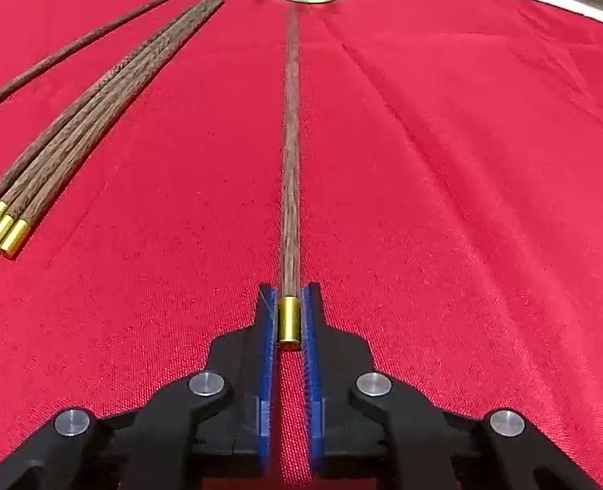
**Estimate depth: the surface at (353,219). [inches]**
about 6.3 in

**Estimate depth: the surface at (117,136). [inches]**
about 7.3 in

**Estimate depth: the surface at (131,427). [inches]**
about 2.9 in

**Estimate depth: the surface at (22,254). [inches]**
about 5.6 in

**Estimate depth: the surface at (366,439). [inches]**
about 2.8 in

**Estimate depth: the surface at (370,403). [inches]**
about 3.0 in

